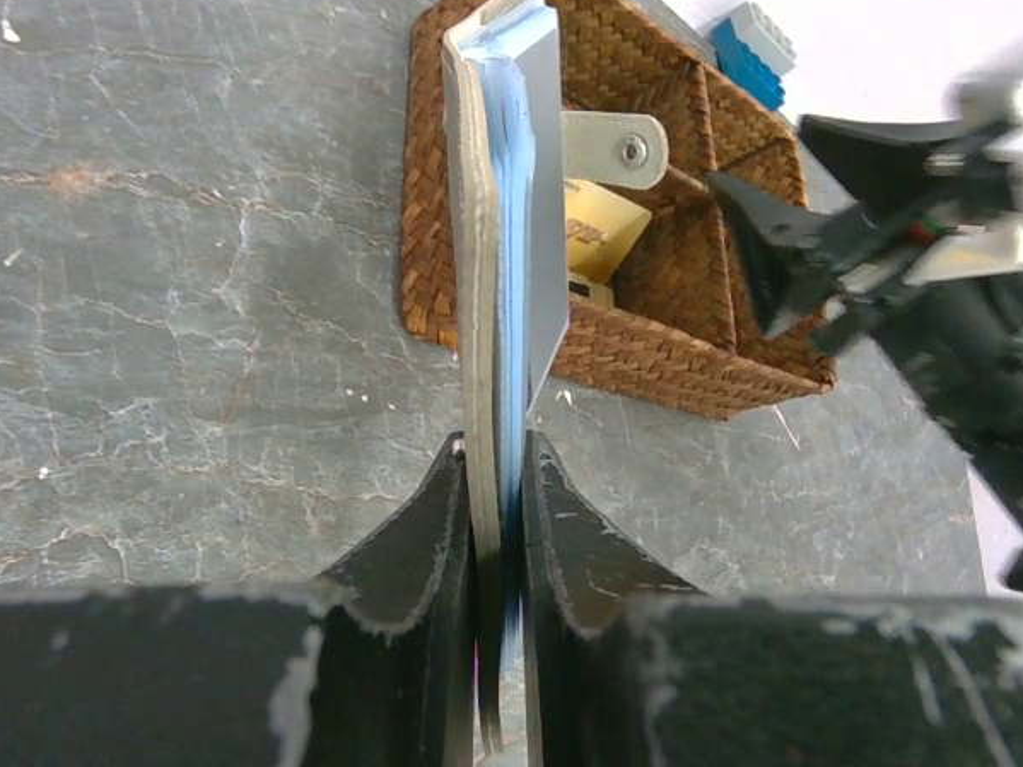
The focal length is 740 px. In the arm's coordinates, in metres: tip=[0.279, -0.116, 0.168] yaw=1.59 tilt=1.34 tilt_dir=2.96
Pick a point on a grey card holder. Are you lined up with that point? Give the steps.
Grey card holder: pixel (513, 204)
Going straight down, the gripper lands at: (216, 540)
Error right in the picture ≈ -0.039 m, ignoring height (the point only appears right of the landing spot because of the viewpoint)
Error up in the picture ≈ 0.018 m
Picture right, in the arm's axes = (cos(yaw), sin(yaw)) = (cos(1.59), sin(1.59)) = (-0.019, 1.000)
Picture up, in the arm's axes = (-sin(yaw), cos(yaw)) = (-1.000, -0.019)
Move = error right × picture right + error up × picture up = -0.039 × (-0.019, 1.000) + 0.018 × (-1.000, -0.019) = (-0.017, -0.039) m
New position = tip + move = (0.279, -0.116) + (-0.017, -0.039) = (0.262, -0.155) m
Length of the move = √((-0.017)² + (-0.039)²) = 0.043 m
Lined up (within 0.02 m)? 0.043 ≥ 0.02, so no
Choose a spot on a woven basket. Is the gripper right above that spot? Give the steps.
Woven basket: pixel (663, 357)
Going straight down, the gripper lands at: (216, 540)
Error right in the picture ≈ 0.186 m
Error up in the picture ≈ 0.099 m
Picture right, in the arm's axes = (cos(yaw), sin(yaw)) = (cos(1.59), sin(1.59)) = (-0.019, 1.000)
Picture up, in the arm's axes = (-sin(yaw), cos(yaw)) = (-1.000, -0.019)
Move = error right × picture right + error up × picture up = 0.186 × (-0.019, 1.000) + 0.099 × (-1.000, -0.019) = (-0.103, 0.184) m
New position = tip + move = (0.279, -0.116) + (-0.103, 0.184) = (0.176, 0.068) m
Length of the move = √((-0.103)² + 0.184²) = 0.211 m
Lined up (within 0.02 m)? 0.211 ≥ 0.02, so no
